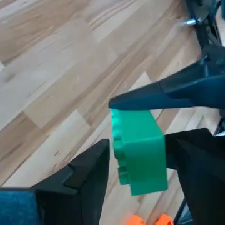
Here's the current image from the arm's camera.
Input: what depth is the green block at (140, 150) at
Output: 9.5 cm
Input: The gripper needs to line up with the green block at (140, 150); what side-to-side move does that take?
Output: left 0.4 cm
